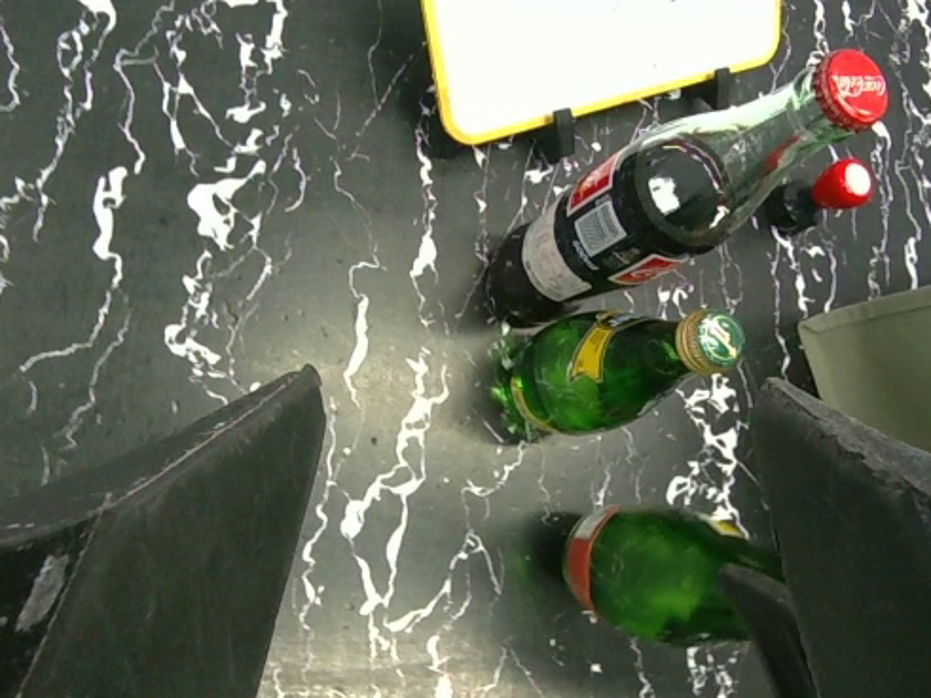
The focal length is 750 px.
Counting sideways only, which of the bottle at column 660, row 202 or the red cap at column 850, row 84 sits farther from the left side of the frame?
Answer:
the red cap
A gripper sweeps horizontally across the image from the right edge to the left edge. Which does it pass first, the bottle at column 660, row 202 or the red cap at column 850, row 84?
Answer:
the red cap
